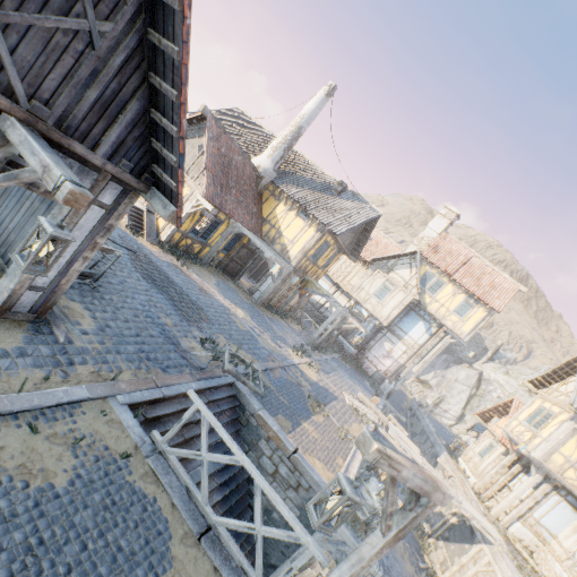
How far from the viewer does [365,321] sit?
29253 mm

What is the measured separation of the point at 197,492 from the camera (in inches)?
213

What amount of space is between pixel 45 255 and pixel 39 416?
2500 mm

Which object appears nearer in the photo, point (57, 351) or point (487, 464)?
point (57, 351)

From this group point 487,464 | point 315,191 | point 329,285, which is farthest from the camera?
point 329,285

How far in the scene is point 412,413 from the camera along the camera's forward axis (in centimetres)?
3686

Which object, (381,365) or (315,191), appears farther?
(381,365)

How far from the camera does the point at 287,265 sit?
19.6 m

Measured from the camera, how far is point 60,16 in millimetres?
3387

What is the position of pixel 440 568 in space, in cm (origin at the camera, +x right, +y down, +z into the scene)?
(728, 1349, 1803)

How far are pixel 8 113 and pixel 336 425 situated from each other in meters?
13.2

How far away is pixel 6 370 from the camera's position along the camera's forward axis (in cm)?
481

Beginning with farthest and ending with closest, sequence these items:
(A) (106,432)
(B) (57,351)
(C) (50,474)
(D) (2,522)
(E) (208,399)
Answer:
(E) (208,399) → (B) (57,351) → (A) (106,432) → (C) (50,474) → (D) (2,522)

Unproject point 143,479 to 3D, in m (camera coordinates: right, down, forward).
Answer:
(-2.11, 2.76, 5.12)

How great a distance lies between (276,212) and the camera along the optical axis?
21.3 meters

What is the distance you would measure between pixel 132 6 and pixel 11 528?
18.1 feet

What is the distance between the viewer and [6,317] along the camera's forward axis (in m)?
5.52

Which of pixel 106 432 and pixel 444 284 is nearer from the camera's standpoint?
pixel 106 432

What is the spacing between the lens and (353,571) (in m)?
4.47

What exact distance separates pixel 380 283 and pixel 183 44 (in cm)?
2704

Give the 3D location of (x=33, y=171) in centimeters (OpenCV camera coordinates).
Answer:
(-256, -118, 347)

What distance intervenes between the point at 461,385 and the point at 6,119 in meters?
66.1

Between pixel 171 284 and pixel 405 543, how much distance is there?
1696cm
